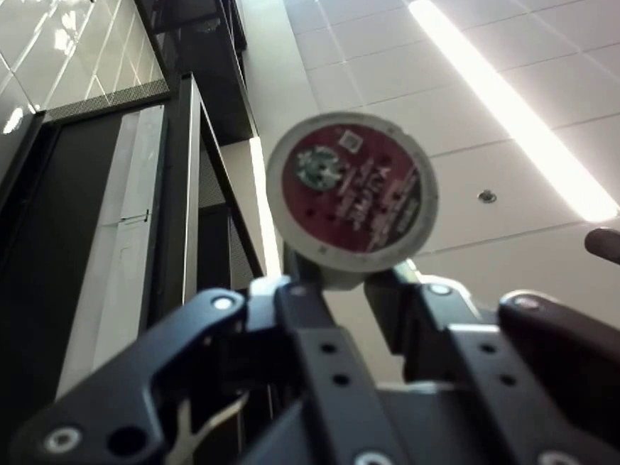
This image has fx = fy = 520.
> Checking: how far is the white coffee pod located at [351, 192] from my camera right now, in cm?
14
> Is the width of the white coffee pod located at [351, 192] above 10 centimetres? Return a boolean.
False
